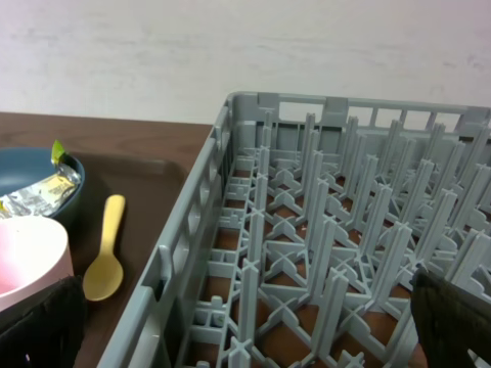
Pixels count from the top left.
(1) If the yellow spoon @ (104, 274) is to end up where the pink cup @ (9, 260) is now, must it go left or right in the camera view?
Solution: Left.
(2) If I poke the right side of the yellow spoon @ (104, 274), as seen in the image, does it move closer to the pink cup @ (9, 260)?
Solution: Yes.
